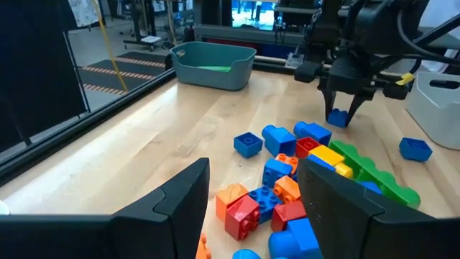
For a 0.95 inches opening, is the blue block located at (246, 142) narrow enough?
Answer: No
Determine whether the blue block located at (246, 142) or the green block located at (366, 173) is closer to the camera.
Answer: Between the blue block located at (246, 142) and the green block located at (366, 173), the one more in the foreground is the green block.
